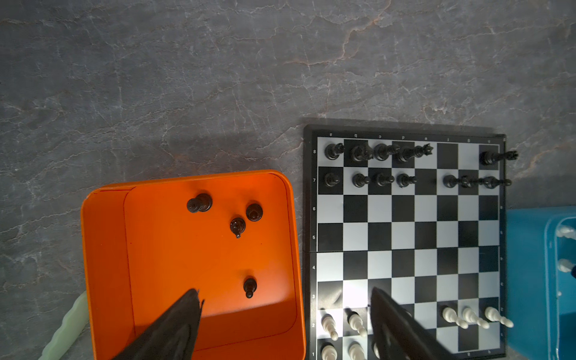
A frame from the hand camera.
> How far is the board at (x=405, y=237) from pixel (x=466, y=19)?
30 centimeters
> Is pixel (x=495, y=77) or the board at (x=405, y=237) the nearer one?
The board at (x=405, y=237)
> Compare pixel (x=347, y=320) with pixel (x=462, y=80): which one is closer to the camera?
Pixel (x=347, y=320)
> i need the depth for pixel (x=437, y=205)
26 centimeters
